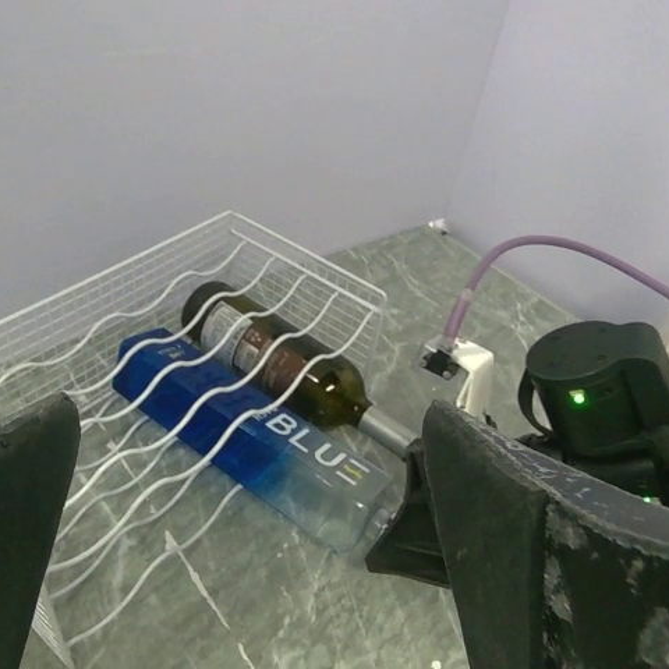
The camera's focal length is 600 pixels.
Q: the depth at the labelled bottle at (329, 400) in cm?
A: 57.1 cm or so.
